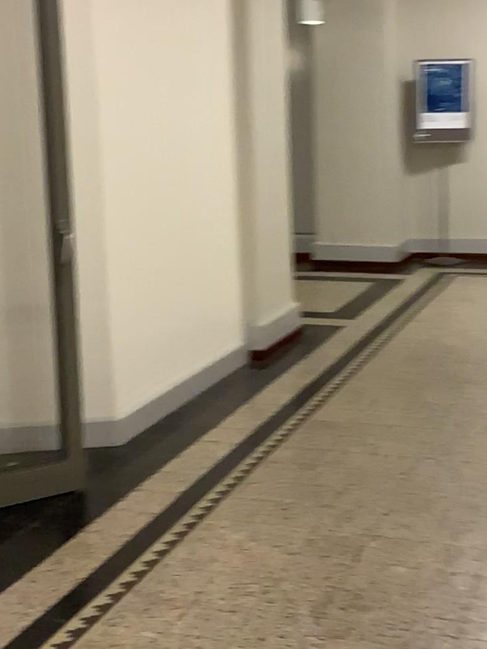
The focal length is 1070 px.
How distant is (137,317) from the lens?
501 centimetres

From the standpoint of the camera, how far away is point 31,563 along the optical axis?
12.2 feet

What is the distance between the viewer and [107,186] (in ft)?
15.5

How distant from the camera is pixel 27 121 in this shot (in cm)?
456

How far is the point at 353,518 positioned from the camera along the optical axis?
395 cm

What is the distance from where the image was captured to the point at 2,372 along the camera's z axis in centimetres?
479

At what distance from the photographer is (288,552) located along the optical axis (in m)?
3.68

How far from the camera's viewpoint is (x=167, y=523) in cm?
399

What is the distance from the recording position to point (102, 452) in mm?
4726

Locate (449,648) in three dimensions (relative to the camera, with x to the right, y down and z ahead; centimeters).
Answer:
(56, 88, 302)
